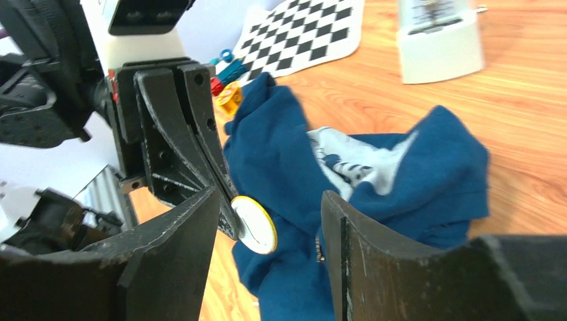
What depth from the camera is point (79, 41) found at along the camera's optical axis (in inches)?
8.42

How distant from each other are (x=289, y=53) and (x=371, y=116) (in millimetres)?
287

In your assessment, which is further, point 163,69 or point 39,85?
point 39,85

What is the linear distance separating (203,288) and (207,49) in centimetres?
73.5

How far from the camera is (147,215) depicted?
0.511 m

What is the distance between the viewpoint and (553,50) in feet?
1.016

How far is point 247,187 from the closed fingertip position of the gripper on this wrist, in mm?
227

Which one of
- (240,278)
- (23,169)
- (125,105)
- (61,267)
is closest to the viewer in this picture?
(61,267)

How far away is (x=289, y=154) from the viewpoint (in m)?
0.374

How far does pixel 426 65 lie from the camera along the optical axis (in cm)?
35.3

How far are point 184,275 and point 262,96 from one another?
39.6 cm

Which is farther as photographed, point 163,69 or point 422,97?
point 422,97

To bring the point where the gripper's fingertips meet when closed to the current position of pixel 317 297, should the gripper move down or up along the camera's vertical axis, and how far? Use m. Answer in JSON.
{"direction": "down", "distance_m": 0.103}

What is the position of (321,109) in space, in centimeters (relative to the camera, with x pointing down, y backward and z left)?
(-7.6, -44.4, -6.3)

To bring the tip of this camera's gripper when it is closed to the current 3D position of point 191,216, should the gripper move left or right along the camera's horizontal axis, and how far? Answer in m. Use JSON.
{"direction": "left", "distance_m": 0.027}

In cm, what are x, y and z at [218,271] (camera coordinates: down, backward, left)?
(14.3, -36.1, 7.9)

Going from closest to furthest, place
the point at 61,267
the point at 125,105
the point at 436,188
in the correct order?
the point at 61,267, the point at 125,105, the point at 436,188

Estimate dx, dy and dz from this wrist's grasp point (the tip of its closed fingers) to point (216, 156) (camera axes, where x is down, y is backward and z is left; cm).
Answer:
(-2.0, -5.5, 3.9)

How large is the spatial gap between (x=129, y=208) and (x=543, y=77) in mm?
655

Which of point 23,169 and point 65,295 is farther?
point 23,169

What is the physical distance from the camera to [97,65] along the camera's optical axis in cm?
22.9

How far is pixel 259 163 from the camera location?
38.1cm

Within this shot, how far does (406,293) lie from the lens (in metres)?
0.053

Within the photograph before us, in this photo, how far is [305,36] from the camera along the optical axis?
0.602 m

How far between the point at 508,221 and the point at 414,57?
0.697ft

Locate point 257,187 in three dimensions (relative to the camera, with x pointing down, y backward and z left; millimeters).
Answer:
(36, -358, 29)

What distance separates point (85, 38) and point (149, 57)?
69 mm
